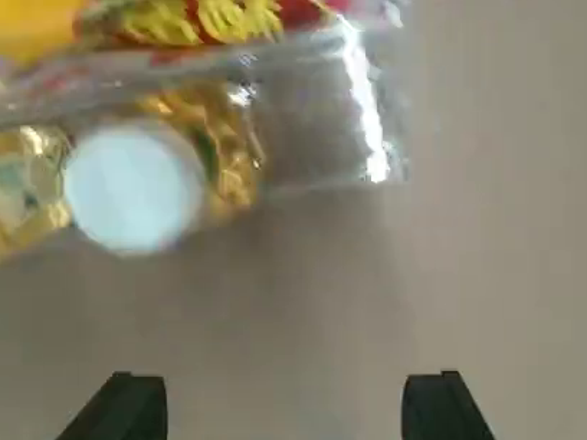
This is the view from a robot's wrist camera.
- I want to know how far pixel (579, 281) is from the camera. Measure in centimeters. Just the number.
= 33.7
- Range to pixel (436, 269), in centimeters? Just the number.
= 33.9
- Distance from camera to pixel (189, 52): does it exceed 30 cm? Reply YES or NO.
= NO.
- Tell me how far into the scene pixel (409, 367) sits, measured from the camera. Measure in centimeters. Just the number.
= 35.5
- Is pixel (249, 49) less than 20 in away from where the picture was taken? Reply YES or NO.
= YES.
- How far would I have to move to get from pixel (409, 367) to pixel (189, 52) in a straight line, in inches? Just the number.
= 9.6
